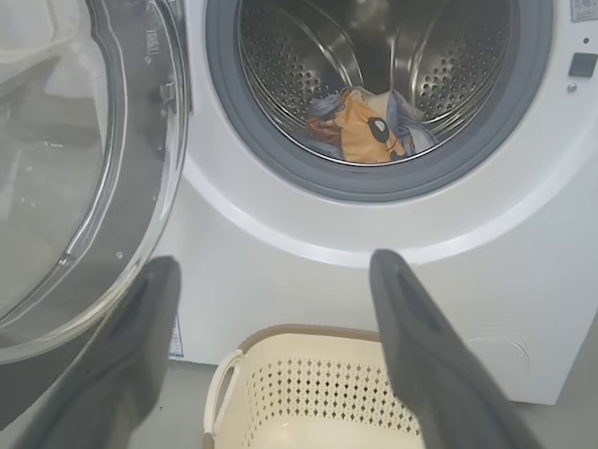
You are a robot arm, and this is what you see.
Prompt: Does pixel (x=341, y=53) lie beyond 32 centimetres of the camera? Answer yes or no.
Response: Yes.

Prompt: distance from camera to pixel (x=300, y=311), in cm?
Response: Somewhere near 59.7 centimetres.

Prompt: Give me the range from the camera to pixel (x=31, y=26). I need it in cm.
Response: About 28.0 centimetres from the camera.

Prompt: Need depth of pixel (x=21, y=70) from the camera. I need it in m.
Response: Somewhere near 0.284 metres.

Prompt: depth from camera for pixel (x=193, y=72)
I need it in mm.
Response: Depth: 473 millimetres.

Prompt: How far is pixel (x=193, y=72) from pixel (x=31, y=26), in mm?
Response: Around 204 millimetres.

